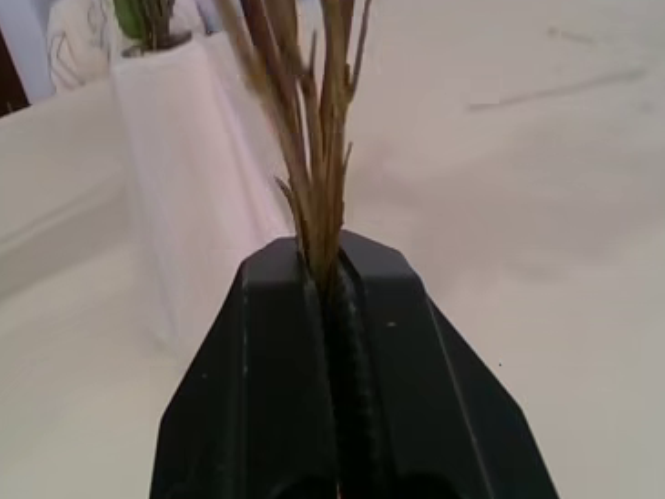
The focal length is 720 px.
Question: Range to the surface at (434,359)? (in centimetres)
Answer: approximately 7.0 cm

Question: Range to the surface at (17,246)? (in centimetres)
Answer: approximately 46.7 cm

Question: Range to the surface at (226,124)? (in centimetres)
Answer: approximately 29.8 cm

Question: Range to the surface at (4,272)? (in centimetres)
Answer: approximately 44.1 cm

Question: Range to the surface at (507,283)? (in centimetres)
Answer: approximately 35.6 cm

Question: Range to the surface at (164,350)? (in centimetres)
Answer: approximately 35.3 cm

